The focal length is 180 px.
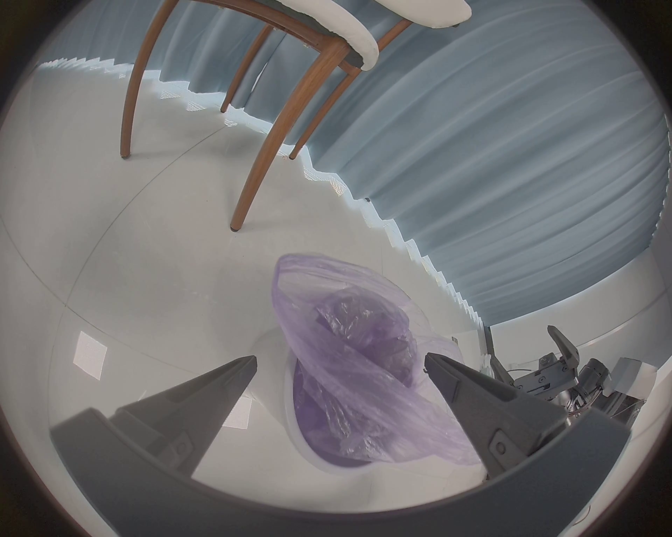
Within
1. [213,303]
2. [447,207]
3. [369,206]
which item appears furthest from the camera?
[369,206]

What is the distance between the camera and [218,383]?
0.193ft

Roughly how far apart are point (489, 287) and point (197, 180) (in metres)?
1.901

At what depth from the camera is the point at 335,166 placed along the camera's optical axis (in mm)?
693

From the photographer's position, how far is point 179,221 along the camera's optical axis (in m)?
0.314

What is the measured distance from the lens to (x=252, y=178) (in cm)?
28.7

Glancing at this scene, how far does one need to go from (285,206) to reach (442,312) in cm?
111.2

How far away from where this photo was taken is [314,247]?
54.8 centimetres

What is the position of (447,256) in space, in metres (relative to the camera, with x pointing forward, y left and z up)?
(1.045, -0.711, 0.076)

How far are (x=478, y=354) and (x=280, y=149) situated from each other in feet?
7.542

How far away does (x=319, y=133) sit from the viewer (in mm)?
622

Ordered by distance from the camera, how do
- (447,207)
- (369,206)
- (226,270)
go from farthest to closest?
(369,206) → (447,207) → (226,270)

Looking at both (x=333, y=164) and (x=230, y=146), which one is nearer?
(x=230, y=146)

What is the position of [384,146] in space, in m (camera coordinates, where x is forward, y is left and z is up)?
(0.593, -0.185, 0.462)

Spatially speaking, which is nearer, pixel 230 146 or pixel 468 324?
pixel 230 146

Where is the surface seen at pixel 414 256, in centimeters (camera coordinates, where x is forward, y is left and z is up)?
(104.5, -47.6, 7.4)

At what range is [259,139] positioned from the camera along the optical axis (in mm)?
561

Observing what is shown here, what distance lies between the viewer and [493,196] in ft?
1.985

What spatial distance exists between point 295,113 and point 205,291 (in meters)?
0.352

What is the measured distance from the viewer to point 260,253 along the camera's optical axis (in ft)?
1.394

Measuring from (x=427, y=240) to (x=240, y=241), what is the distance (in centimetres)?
96.7

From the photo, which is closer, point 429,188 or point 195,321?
point 195,321

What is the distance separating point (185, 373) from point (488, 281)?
1.752 m
